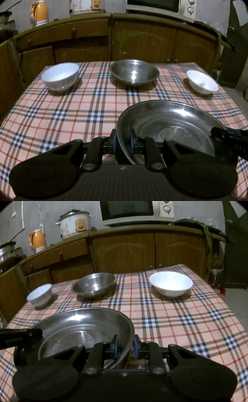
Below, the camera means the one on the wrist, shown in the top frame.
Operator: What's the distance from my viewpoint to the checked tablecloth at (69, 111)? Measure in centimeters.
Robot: 28.6cm.
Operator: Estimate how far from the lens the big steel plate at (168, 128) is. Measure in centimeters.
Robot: The big steel plate at (168, 128) sits about 20.2cm away.
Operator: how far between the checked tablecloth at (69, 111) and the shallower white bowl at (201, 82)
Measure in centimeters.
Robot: ~51.5cm
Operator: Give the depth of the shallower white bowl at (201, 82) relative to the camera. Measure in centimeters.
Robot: Roughly 42.3cm.
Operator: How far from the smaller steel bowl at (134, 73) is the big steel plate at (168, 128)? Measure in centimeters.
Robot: Around 27.8cm, point to point.
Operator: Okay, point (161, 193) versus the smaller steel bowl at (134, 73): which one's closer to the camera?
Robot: Point (161, 193) is nearer the lens.
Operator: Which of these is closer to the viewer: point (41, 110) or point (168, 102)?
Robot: Point (168, 102) is closer.
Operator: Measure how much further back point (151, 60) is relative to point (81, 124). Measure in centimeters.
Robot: Point (151, 60) is 41.8cm farther back.
